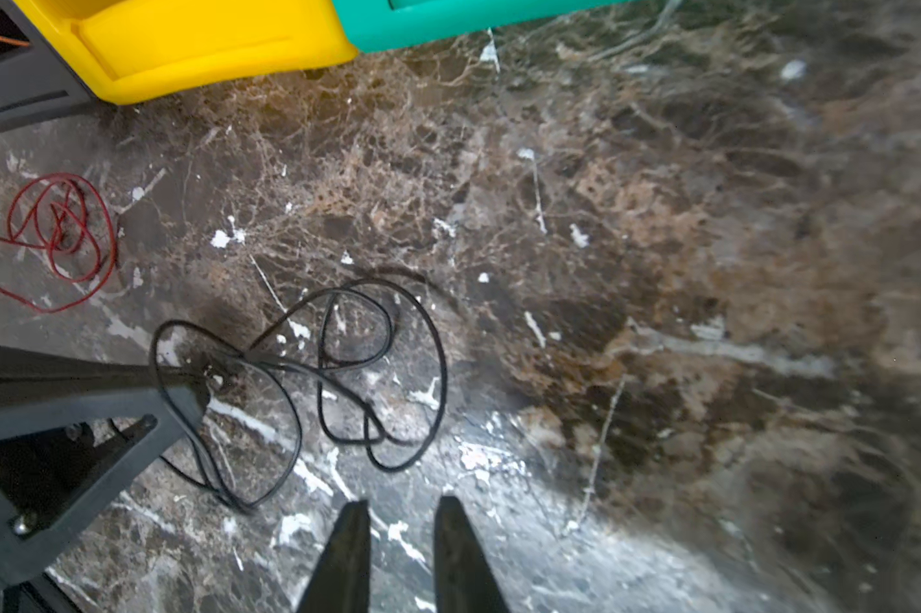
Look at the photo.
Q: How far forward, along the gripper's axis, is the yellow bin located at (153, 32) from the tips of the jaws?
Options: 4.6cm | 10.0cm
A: 10.0cm
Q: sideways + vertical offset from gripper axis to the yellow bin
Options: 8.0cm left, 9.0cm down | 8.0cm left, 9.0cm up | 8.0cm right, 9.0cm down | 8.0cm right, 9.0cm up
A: 8.0cm left, 9.0cm up
